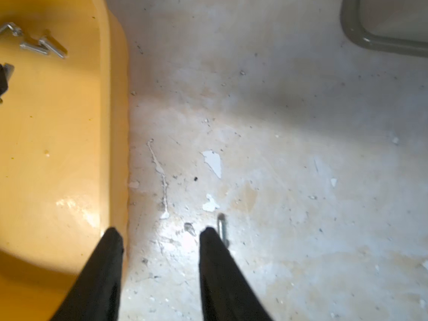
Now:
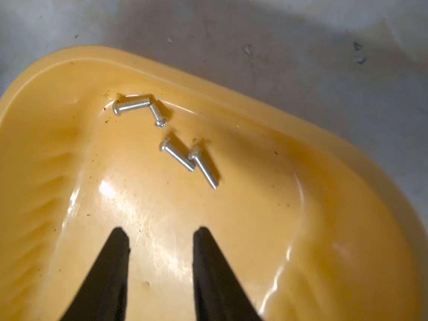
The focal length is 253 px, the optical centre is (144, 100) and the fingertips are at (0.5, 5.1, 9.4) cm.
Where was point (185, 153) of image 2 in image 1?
[35, 43]
